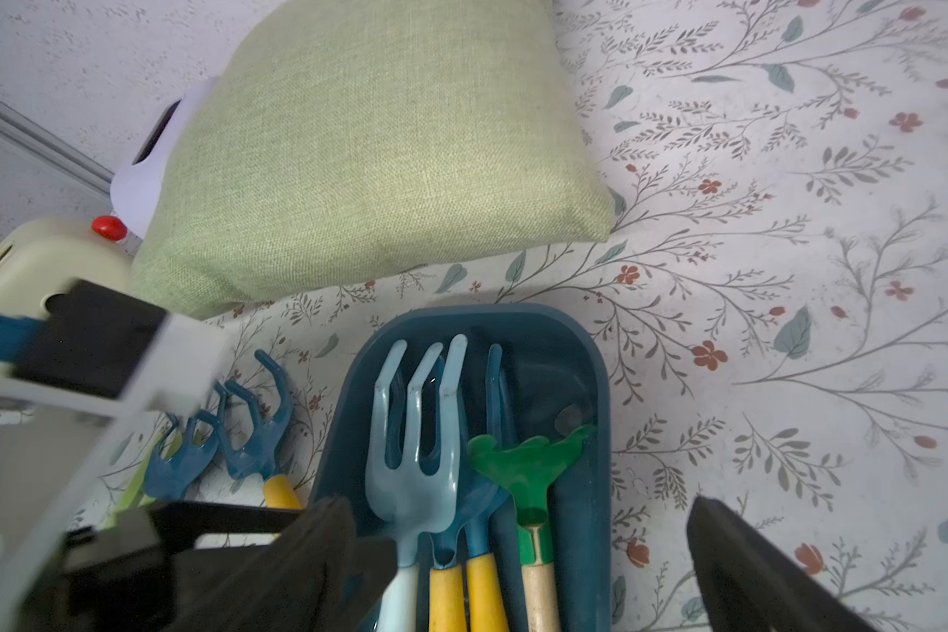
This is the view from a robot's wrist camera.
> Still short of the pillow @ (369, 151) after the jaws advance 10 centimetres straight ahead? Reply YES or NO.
YES.
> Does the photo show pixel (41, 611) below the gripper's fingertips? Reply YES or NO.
YES.
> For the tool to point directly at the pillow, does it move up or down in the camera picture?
Up.
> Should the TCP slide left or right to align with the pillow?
Left.
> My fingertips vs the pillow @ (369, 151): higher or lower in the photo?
Lower.
